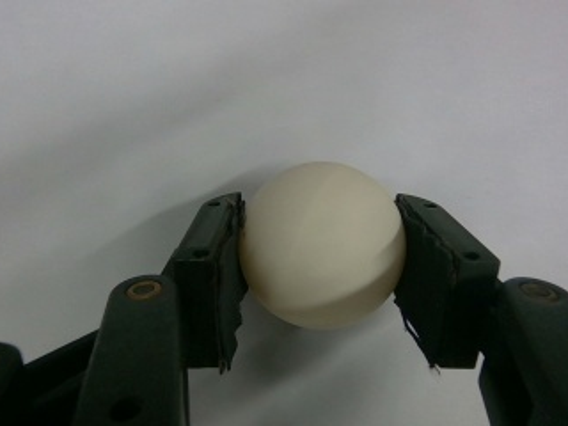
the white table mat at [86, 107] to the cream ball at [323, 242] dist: 9.2 centimetres.
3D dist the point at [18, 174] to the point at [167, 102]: 4.9 centimetres.
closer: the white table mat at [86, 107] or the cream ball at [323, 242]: The cream ball.
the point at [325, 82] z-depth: 12.7 centimetres.
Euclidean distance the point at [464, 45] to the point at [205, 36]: 9.0 centimetres.
